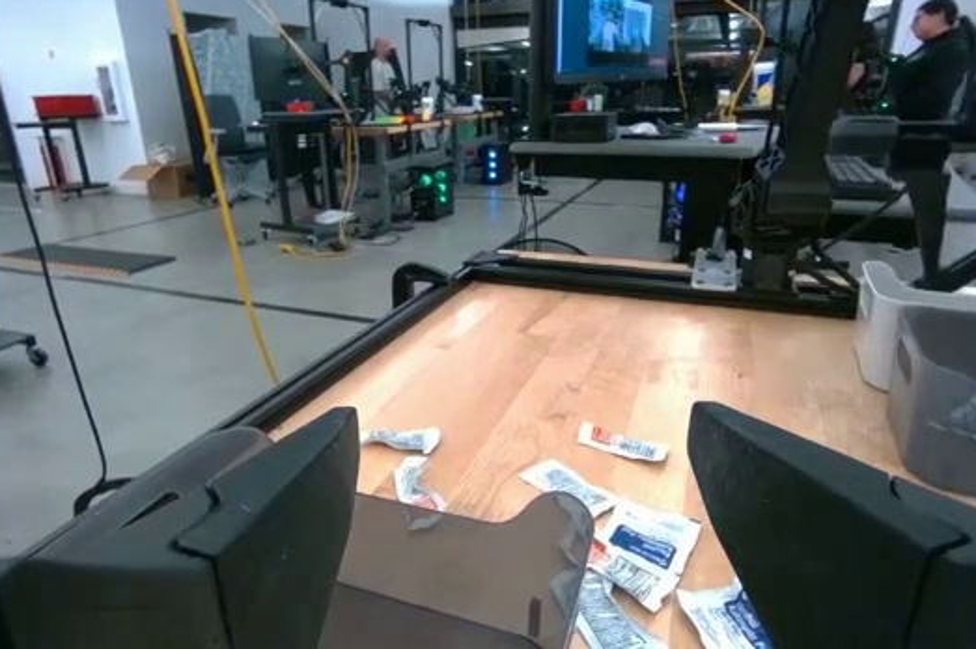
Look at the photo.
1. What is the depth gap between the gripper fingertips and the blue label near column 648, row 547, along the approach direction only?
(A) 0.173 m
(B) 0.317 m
A
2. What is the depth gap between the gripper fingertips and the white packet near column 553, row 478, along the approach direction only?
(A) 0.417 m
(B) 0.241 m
B
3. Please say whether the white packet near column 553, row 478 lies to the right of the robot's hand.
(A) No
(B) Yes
B
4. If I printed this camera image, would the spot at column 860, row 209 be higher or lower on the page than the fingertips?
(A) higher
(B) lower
A
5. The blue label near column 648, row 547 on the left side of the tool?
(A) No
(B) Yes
A
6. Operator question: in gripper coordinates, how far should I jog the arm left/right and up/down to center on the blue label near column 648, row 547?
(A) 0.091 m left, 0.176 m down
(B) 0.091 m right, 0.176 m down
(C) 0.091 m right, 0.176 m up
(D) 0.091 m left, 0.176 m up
B
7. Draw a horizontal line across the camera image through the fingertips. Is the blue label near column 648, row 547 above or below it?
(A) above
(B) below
B
